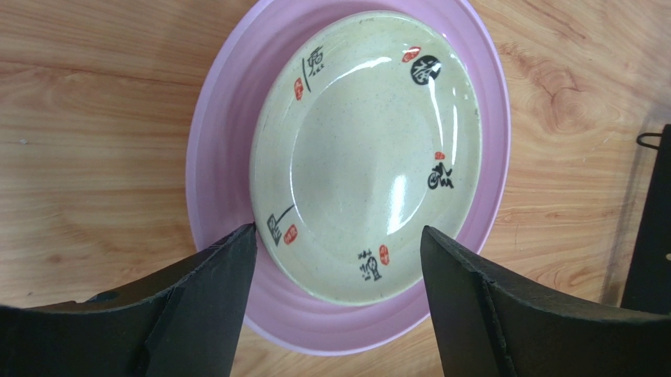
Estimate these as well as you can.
Question: For this image, determine the depth of point (515, 32).
A: 16 inches B: 4 inches C: 6 inches D: 10 inches
Answer: D: 10 inches

Question: Point (590, 112) is how far from the camera?
A: 13 inches B: 9 inches C: 6 inches D: 20 inches
Answer: A: 13 inches

Question: What distance is point (24, 169) from the camera at?
A: 3 inches B: 5 inches C: 2 inches
Answer: B: 5 inches

Question: What is the depth value of point (265, 152)?
A: 22 inches B: 6 inches C: 11 inches D: 3 inches
Answer: B: 6 inches

Question: Quick one: depth of point (509, 229)?
A: 59 inches B: 34 inches C: 12 inches D: 20 inches
Answer: C: 12 inches

Question: Can you tell if point (54, 297) is more than 10 inches away from the camera?
A: Yes B: No
Answer: B: No

Question: At what distance from the camera does point (450, 189) appear?
A: 9 inches B: 13 inches C: 29 inches D: 20 inches
Answer: A: 9 inches

